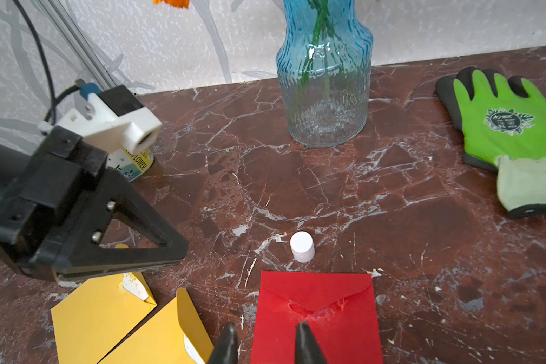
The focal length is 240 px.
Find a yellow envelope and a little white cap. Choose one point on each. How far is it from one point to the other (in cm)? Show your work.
Yellow envelope: pixel (95, 324), depth ≈ 27.0 cm
Little white cap: pixel (301, 246), depth ≈ 24.4 cm
Offset in the image plane ≈ 24.7 cm
Depth offset = 27.0 - 24.4 = 2.6 cm
Total distance = √(offset in the image plane² + depth offset²) = √(24.7² + 2.6²) = 24.8 cm
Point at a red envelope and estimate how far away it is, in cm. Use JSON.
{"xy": [353, 336], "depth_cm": 20.1}
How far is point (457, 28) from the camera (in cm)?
41.4
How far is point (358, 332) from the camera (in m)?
0.202
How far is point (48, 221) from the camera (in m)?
0.130
